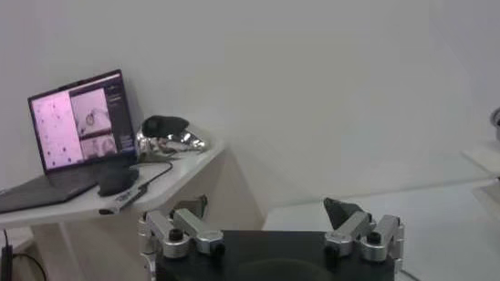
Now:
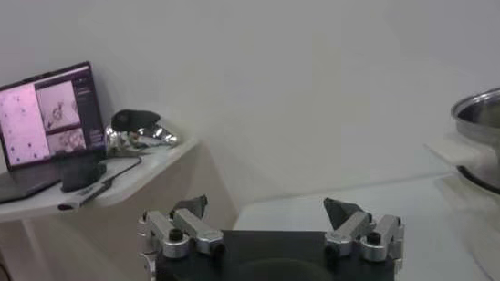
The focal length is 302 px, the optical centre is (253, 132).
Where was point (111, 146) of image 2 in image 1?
[141, 151]
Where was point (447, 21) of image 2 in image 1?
[481, 24]
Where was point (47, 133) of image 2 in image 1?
[81, 138]
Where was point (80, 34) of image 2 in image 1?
[112, 43]
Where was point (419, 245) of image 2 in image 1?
[454, 255]
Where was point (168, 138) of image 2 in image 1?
[196, 143]
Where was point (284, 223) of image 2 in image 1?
[312, 229]
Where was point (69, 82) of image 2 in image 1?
[102, 89]
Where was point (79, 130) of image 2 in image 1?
[111, 135]
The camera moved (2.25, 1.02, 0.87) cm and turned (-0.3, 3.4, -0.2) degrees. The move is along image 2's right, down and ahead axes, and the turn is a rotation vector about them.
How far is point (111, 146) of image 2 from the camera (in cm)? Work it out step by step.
In image 1: (141, 151)
Lens distortion: small
With the camera's turn undone = (141, 151) rotated by (0.3, -3.4, 0.2) degrees = (120, 149)
Shift in x = 120 - 111 = 9 px, too small to triangulate
Estimated depth ≈ 80.1 cm
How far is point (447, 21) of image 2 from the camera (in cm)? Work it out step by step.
In image 1: (481, 24)
Lens distortion: small
With the camera's turn undone = (481, 24) rotated by (0.3, -3.4, 0.2) degrees = (455, 27)
Shift in x = 455 - 447 = 8 px, too small to triangulate
Estimated depth ≈ 63.5 cm
